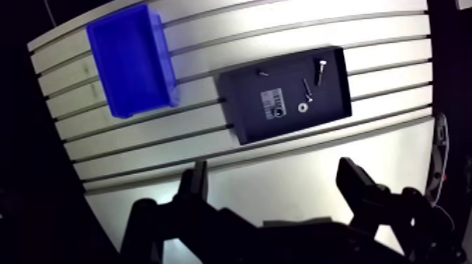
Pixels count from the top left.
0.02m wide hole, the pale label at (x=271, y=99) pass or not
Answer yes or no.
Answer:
No.
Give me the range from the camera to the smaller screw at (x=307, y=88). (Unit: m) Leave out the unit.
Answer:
0.445
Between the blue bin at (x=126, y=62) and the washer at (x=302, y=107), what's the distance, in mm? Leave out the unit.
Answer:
317
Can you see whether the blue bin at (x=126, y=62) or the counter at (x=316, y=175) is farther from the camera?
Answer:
counter
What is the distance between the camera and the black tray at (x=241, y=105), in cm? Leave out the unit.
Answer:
46.0
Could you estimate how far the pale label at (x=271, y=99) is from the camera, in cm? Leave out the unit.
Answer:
45.6
